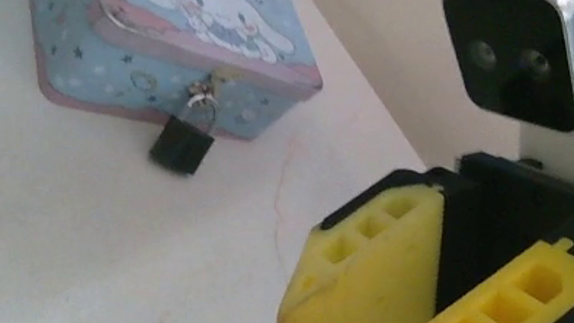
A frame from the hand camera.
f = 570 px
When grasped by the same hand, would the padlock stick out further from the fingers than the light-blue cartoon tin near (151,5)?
no
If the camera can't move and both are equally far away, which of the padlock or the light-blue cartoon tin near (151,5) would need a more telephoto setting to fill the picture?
the padlock
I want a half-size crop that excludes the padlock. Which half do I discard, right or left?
left
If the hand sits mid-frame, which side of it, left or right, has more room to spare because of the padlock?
right
